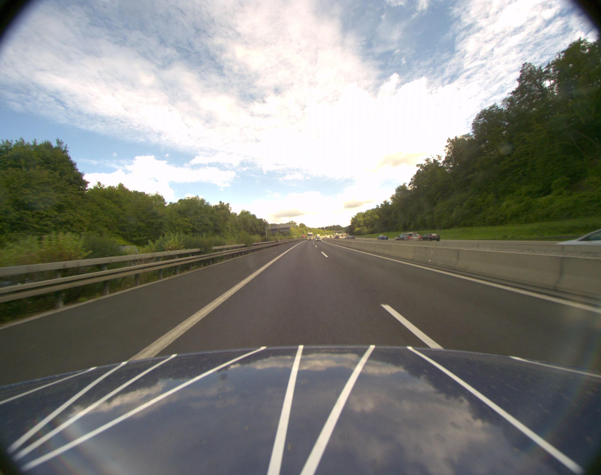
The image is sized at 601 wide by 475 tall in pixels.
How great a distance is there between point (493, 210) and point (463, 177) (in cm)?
2782

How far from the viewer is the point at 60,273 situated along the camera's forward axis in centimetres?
569

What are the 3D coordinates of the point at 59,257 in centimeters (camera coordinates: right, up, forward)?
(-695, -50, 605)

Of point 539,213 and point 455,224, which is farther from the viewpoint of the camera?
point 455,224

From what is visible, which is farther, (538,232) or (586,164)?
(586,164)

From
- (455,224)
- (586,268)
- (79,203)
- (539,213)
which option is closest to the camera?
(586,268)

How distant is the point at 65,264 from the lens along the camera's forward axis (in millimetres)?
6058

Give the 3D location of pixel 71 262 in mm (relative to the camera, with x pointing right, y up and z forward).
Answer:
(-6890, -680, 6321)

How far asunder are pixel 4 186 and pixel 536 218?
259 feet

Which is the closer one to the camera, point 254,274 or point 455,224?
point 254,274

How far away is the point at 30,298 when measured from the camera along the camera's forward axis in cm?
489

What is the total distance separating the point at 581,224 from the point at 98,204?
230 ft

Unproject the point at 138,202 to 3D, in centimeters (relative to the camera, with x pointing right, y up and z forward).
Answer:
(-2791, 640, 3614)

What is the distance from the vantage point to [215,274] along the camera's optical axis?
10537 mm

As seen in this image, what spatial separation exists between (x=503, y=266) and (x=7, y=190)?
4088 centimetres

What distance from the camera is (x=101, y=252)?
7.92m

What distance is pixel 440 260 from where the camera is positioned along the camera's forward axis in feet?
32.7

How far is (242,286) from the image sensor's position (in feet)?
25.0

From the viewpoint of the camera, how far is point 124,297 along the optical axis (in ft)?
22.8

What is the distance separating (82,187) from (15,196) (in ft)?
34.8

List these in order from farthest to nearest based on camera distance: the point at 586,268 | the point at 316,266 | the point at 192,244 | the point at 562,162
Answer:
the point at 562,162 → the point at 192,244 → the point at 316,266 → the point at 586,268

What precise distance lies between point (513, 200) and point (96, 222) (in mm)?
80076

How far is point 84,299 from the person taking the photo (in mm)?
8022
